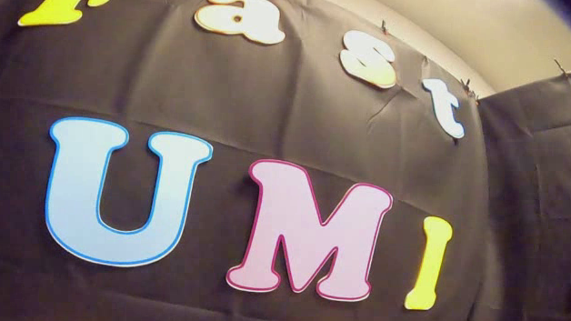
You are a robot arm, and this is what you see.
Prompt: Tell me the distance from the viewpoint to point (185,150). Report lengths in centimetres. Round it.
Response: 50 centimetres.

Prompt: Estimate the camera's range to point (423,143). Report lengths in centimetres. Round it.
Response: 77 centimetres.

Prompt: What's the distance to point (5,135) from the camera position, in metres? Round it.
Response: 0.36 metres.

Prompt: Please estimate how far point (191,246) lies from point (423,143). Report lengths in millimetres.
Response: 682 millimetres.

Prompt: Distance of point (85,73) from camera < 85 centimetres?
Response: Yes.

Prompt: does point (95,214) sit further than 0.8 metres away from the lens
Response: No.

